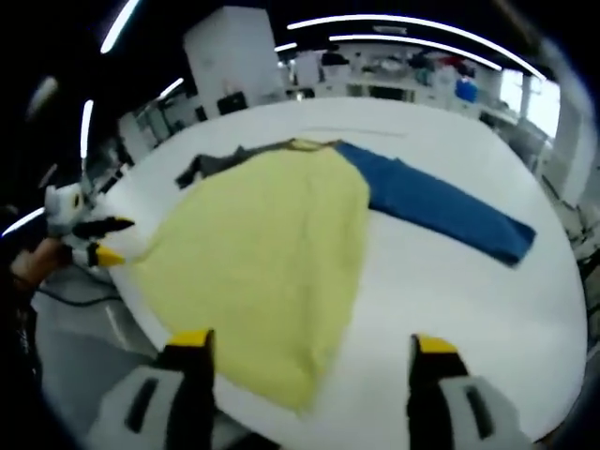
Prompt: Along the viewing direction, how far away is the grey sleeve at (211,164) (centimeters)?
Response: ~40.6 cm

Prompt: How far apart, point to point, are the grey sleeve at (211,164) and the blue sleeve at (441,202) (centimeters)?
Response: ~47.4 cm

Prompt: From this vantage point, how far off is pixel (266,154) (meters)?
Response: ~0.393 m

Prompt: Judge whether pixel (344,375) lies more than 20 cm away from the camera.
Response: No

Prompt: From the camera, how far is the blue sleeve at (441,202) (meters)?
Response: ~0.225 m

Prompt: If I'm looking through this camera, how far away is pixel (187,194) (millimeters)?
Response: ~360 mm

